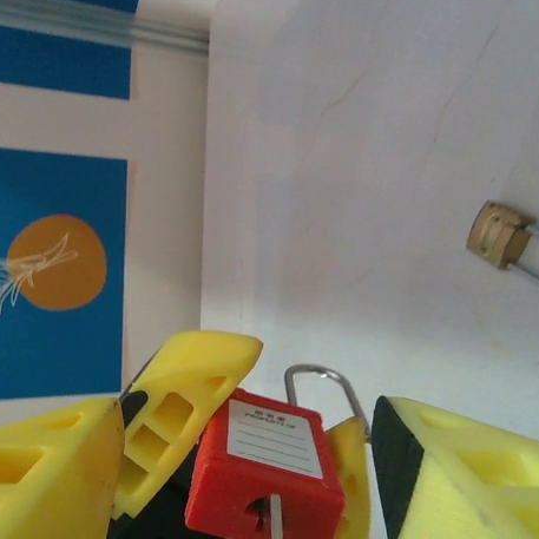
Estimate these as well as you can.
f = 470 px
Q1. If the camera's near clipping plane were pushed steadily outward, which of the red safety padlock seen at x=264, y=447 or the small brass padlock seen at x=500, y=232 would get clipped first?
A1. the red safety padlock

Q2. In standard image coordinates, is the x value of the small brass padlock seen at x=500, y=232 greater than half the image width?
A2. yes

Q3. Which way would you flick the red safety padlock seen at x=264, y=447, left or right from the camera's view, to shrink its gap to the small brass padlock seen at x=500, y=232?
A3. right

